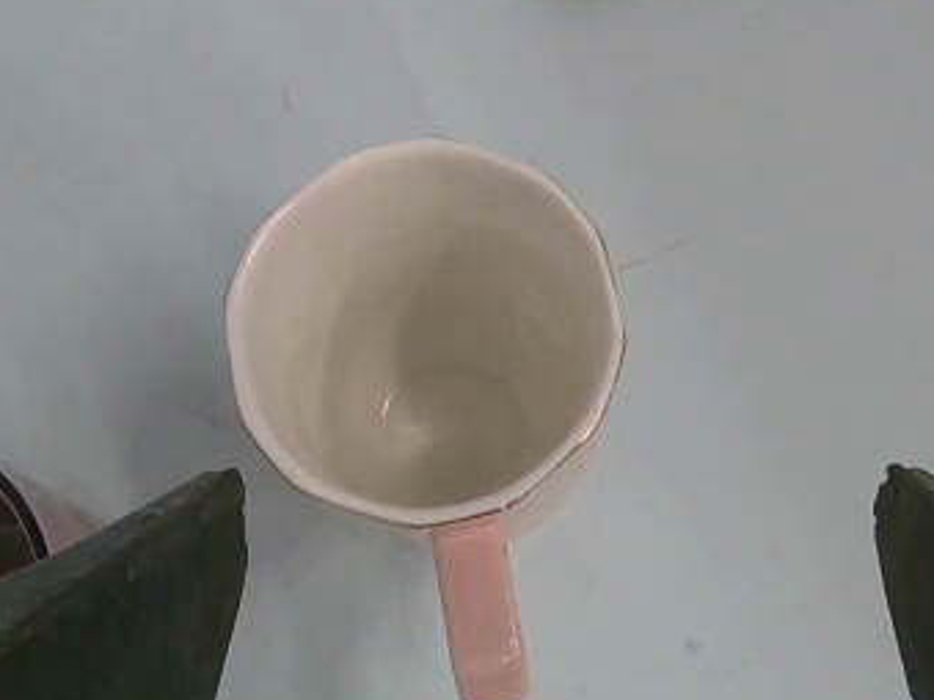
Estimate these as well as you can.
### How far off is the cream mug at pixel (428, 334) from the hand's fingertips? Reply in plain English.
It measures 0.17 metres.

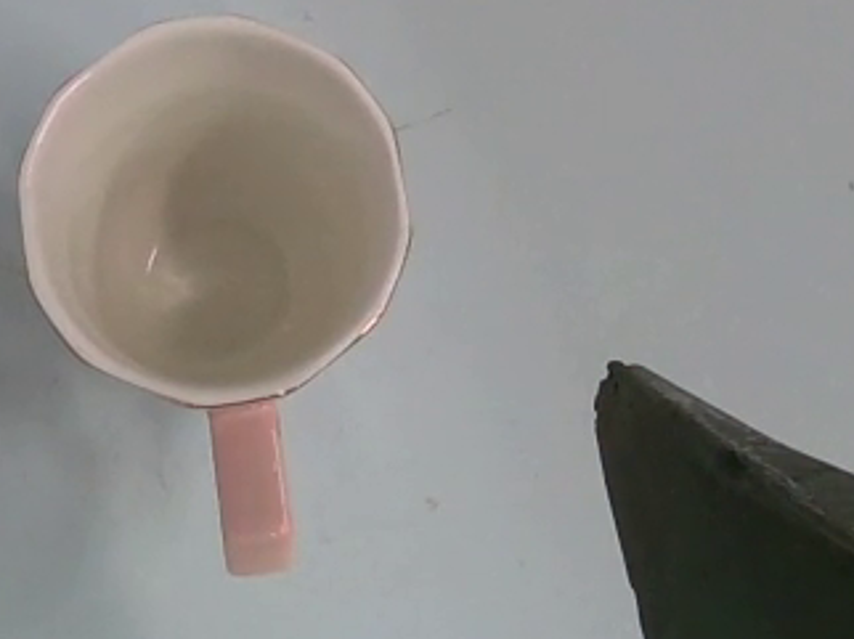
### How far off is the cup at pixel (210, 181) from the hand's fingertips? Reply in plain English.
It measures 0.16 metres.

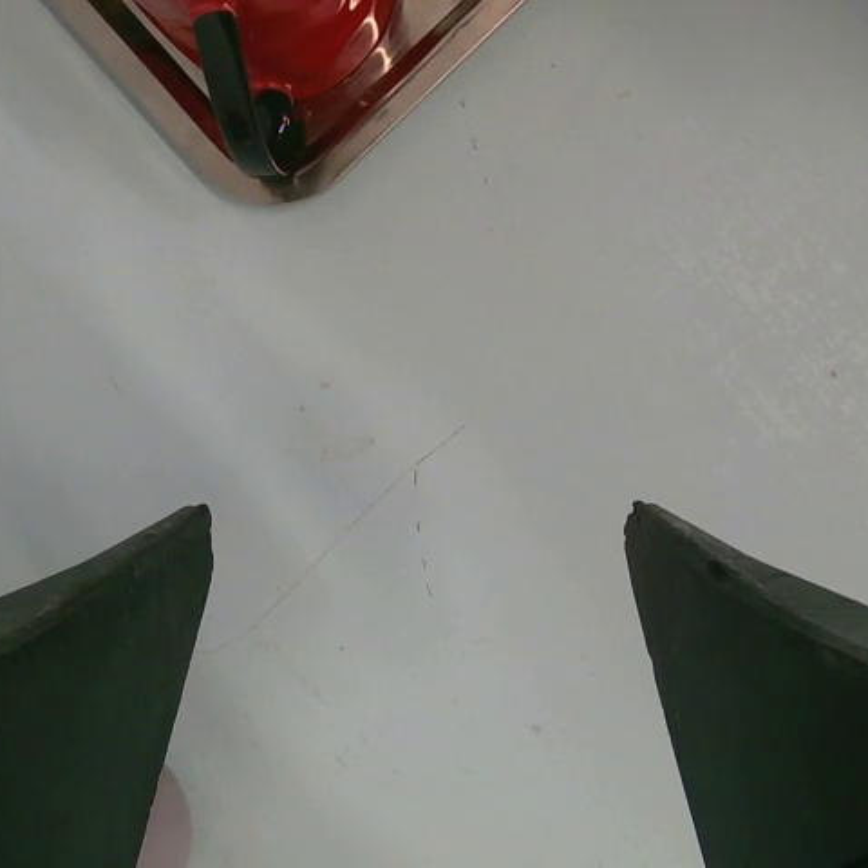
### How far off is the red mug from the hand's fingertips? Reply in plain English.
It measures 0.17 metres.

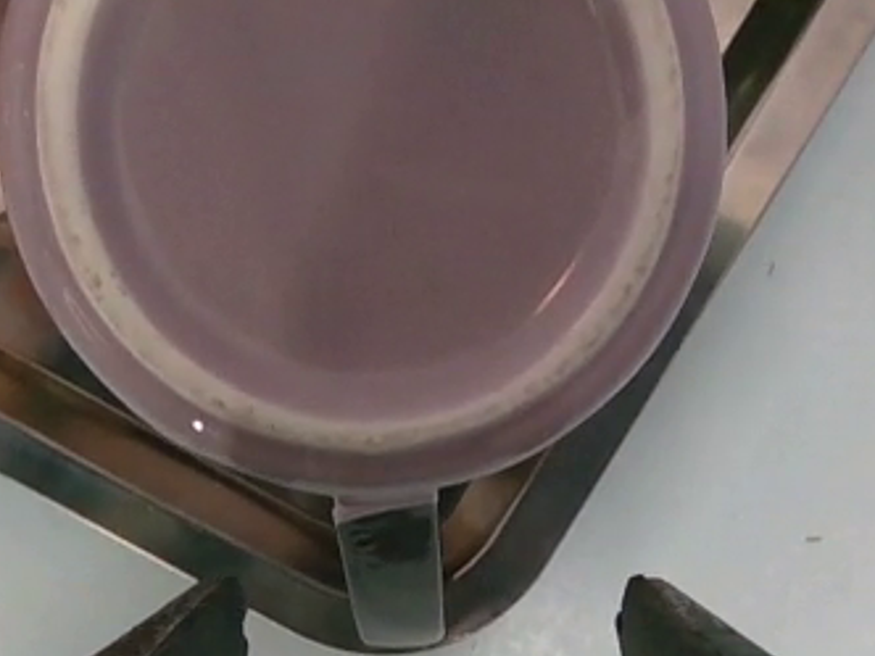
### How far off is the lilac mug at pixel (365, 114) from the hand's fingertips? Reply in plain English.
It measures 0.07 metres.

